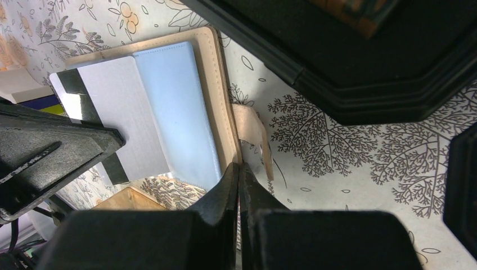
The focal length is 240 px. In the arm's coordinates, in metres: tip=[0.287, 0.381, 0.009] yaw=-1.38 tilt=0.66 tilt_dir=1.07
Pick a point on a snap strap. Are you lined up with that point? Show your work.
Snap strap: at (253, 132)
Where the gripper would land if lowered straight down: (242, 164)
Error right in the image ≈ 0.009 m
Error up in the image ≈ 0.025 m
Image right, in the arm's axes = (cos(yaw), sin(yaw)) = (cos(-1.38), sin(-1.38)) = (0.190, -0.982)
Image up, in the arm's axes = (-sin(yaw), cos(yaw)) = (0.982, 0.190)
Move = error right × image right + error up × image up = 0.009 × (0.190, -0.982) + 0.025 × (0.982, 0.190) = (0.026, -0.004) m
Goal = tip + move = (0.287, 0.381) + (0.026, -0.004) = (0.313, 0.377) m
Length of the move = √(0.026² + (-0.004)²) = 0.026 m
Lined up (within 0.02 m)? 0.026 ≥ 0.02, so no
